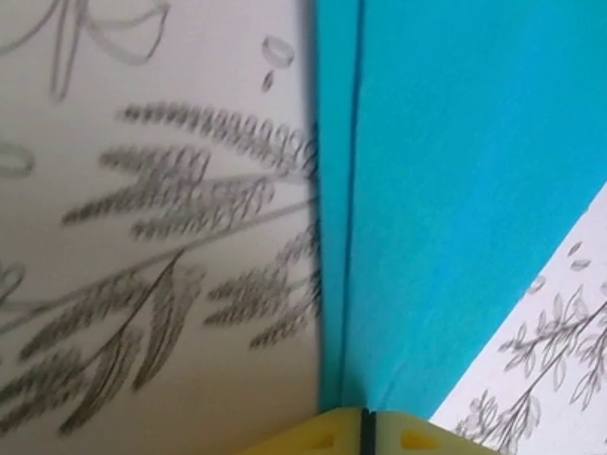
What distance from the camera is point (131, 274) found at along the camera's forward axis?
0.07 meters

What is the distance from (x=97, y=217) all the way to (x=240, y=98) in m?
0.02

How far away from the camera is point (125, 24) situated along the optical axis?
6.8cm

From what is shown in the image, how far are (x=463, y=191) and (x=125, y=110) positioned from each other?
0.05 metres

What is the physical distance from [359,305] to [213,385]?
0.080 ft

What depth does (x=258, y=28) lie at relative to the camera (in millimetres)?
75

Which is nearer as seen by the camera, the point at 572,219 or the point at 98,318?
the point at 98,318

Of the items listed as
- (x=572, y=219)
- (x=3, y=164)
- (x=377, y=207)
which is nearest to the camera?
(x=3, y=164)

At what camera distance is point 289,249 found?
0.08m

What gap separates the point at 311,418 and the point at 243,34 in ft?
0.19

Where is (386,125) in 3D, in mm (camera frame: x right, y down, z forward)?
(12, -15, 86)

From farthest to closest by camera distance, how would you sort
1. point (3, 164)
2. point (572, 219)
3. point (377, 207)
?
point (572, 219)
point (377, 207)
point (3, 164)

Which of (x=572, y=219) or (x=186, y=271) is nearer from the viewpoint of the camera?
(x=186, y=271)

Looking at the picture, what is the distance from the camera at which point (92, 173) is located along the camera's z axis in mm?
69

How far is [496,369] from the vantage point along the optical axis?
10.9 cm

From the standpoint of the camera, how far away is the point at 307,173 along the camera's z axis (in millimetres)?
82

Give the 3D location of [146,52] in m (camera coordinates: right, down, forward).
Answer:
(-0.018, -0.020, 0.069)

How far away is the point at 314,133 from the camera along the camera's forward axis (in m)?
0.08

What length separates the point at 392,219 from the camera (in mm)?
89

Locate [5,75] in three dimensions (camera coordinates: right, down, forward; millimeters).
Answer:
(-31, -16, 63)

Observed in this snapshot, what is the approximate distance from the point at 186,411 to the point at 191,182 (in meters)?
0.03

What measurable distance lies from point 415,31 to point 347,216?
1.15 inches
